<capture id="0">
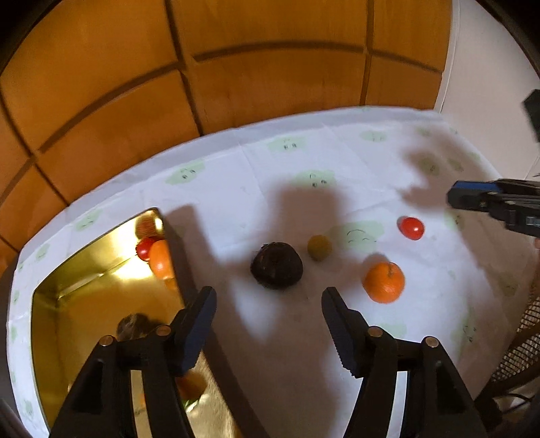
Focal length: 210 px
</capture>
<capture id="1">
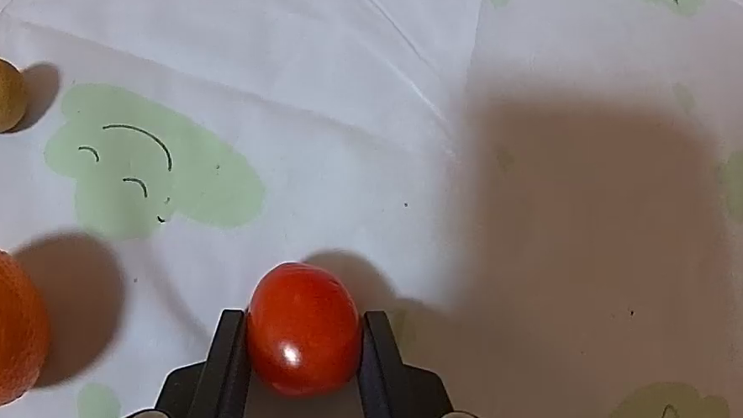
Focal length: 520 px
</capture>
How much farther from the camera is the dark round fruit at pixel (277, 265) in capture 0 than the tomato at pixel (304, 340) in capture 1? 7.3 cm
